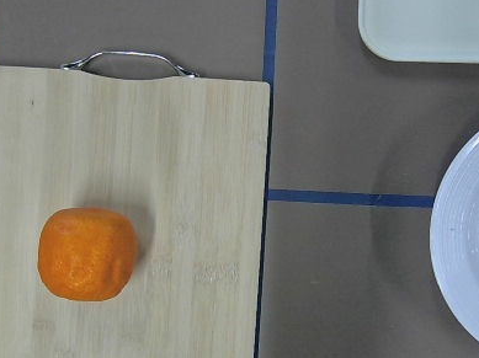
Question: If I push the bamboo cutting board at (163, 151) from its right side, will it move away from the centre or toward the centre of the photo?
Answer: away from the centre

Question: If you ran np.flipud on the photo, which side would the orange at (86, 244) appear on, right or left?
Answer: left

